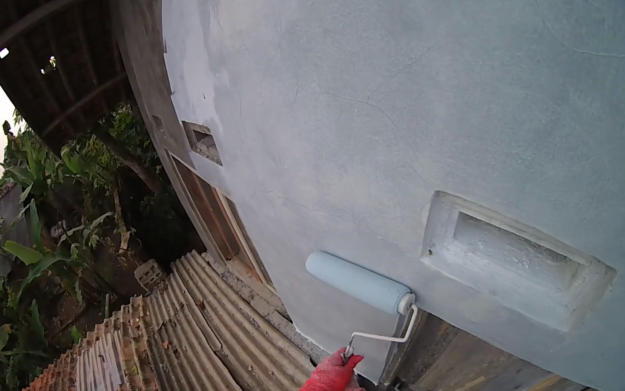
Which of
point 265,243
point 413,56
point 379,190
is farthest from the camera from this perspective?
point 265,243

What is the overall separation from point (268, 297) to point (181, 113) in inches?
53.99

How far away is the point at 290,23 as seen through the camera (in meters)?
0.278

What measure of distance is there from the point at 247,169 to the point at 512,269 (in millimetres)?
576

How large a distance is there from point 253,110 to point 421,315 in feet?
1.759

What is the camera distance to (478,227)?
0.332m

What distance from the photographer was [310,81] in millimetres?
318

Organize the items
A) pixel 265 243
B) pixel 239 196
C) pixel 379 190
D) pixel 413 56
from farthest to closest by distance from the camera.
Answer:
pixel 265 243, pixel 239 196, pixel 379 190, pixel 413 56

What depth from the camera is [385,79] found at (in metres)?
0.242

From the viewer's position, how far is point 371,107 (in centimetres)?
27.6

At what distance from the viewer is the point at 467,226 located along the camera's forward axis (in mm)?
339

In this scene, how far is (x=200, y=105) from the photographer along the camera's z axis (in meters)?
0.626

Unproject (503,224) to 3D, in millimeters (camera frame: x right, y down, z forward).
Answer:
(234, 34, 248)

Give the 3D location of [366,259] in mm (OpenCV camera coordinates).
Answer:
(98, 114, 447)

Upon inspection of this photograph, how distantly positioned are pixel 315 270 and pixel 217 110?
17.03 inches

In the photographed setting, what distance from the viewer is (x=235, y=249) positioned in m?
1.985

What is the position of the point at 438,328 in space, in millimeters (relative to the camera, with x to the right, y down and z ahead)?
(348, 361, 574)

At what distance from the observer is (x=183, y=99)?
709 mm

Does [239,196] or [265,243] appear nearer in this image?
[239,196]

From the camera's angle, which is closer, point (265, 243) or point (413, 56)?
point (413, 56)

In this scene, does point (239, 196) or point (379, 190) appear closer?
point (379, 190)

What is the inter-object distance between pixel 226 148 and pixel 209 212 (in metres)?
1.237

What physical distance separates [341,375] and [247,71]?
0.593 meters
